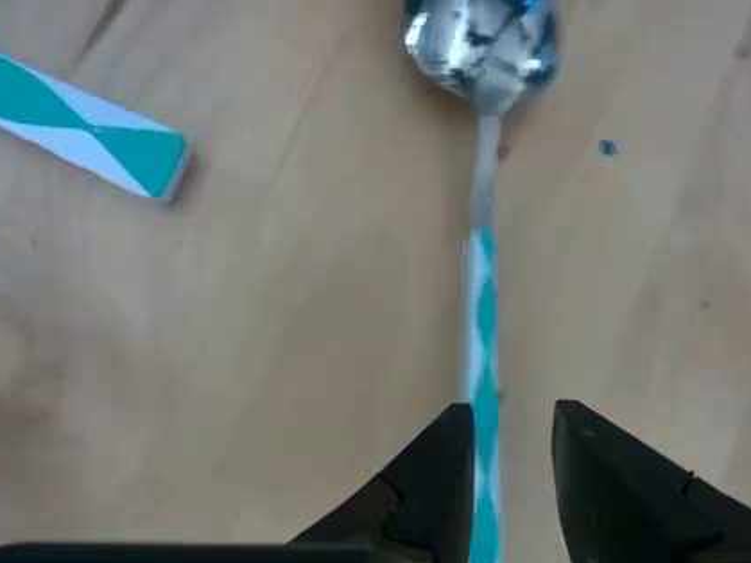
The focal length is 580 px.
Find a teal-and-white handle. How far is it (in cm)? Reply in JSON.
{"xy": [101, 137], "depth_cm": 11.4}
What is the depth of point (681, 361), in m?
0.17
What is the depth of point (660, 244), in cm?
16.1
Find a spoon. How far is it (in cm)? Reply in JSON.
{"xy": [479, 38], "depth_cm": 13.7}
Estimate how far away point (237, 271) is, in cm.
13.2
